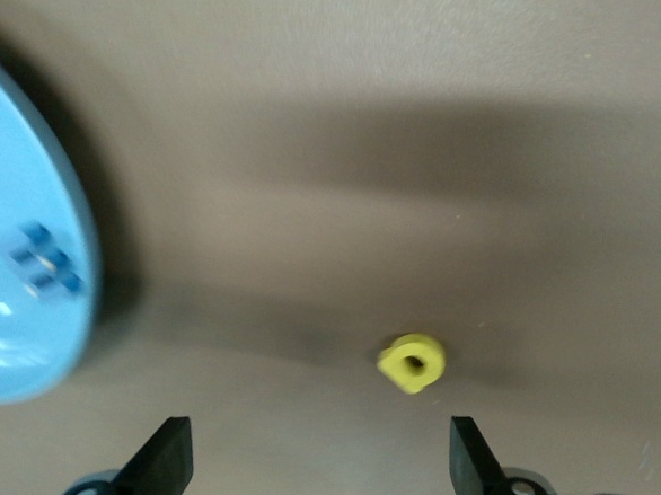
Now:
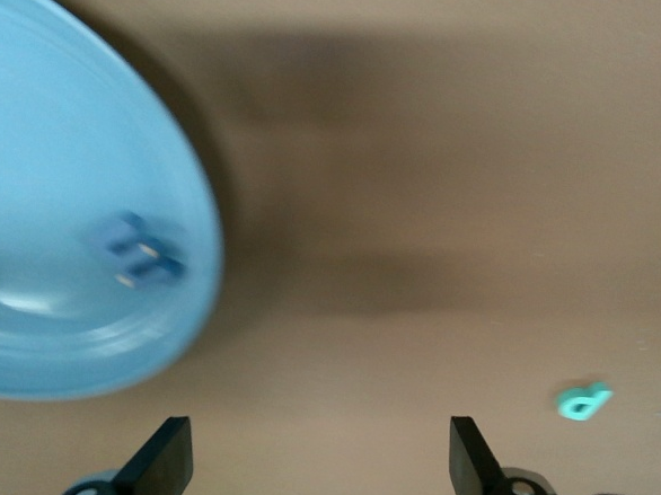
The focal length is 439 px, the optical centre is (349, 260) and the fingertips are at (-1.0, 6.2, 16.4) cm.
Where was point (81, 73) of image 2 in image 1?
out of view
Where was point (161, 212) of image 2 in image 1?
[67, 228]
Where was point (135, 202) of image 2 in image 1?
[46, 217]
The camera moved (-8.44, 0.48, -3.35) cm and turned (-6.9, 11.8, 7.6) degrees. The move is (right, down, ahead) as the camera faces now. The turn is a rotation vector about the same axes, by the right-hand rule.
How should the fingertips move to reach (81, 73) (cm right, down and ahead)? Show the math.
In image 1: out of view, so can't triangulate
Estimated depth ≈ 16.5 cm
Right of the camera = (x - centre x) × depth / focal length = (81 - 349) × 16.5 / 439 = -10.1 cm
Down from the camera = (y - centre y) × depth / focal length = (73 - 260) × 16.5 / 439 = -7.0 cm
Offset = (right, down, depth) - fingertips = (-10.1, -7.0, 16.5) - (-1.0, 6.2, 16.4) = (-9.1, -13.2, 0.1) cm
Is that point where the fingertips would close? no
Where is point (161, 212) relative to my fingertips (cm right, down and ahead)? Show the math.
In image 1: (67, 228)
Lens distortion: small
Without the rotation = (67, 228) rotated by (6.9, -11.8, -7.6) degrees = (-94, 215)
Disparity in x = -94 - 161 = -255 px
Pixels from centre = -94 - 349 = -443 px
Depth = (focal length × move right - pixels from centre × move ahead) / disparity = (439 × (-8.44) - (-443) × (-3.35)) / (-255) = (-3705.16 - 1484.05) / (-255) = -5189.21 / (-255) = 20.3 cm
Right of the camera = (x - centre x) × depth / focal length = (161 - 349) × 20.3 / 439 = -8.7 cm
Down from the camera = (y - centre y) × depth / focal length = (212 - 260) × 20.3 / 439 = -2.2 cm
Offset = (right, down, depth) - fingertips = (-8.7, -2.2, 20.3) - (-1.0, 6.2, 16.4) = (-7.7, -8.4, 3.9) cm
Is that point where the fingertips would close? no
